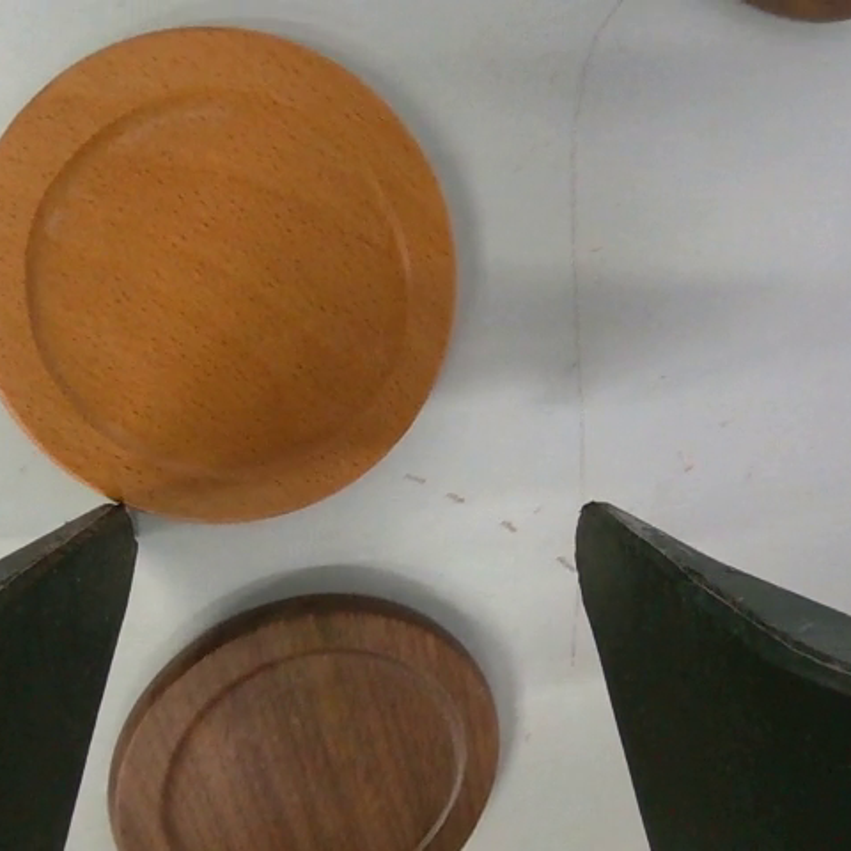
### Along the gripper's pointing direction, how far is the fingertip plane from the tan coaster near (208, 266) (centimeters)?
Approximately 3.0 cm.

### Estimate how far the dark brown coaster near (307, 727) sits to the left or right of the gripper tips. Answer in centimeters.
Around 1.0 cm to the left.

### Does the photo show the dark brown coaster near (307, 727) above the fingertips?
No.

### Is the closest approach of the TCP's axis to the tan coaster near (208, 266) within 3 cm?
no

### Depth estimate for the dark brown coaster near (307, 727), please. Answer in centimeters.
17.0 cm, roughly.

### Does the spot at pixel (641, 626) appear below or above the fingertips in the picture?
In the picture, the spot at pixel (641, 626) is below the fingertips.

